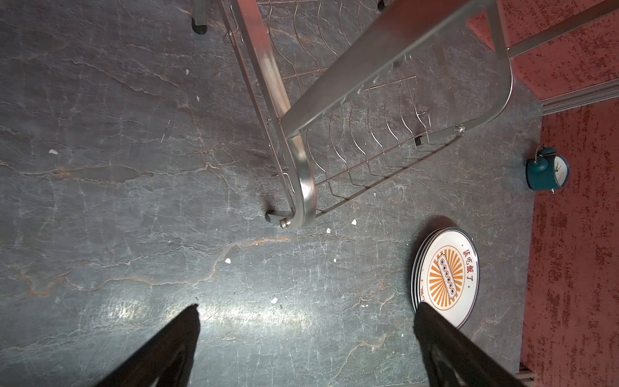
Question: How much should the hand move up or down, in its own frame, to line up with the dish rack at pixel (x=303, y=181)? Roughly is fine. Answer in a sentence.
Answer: It's 3 centimeters up.

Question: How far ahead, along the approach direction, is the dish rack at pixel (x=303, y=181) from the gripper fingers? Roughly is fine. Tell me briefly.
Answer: 7 centimeters or so.

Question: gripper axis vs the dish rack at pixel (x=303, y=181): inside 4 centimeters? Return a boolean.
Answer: true

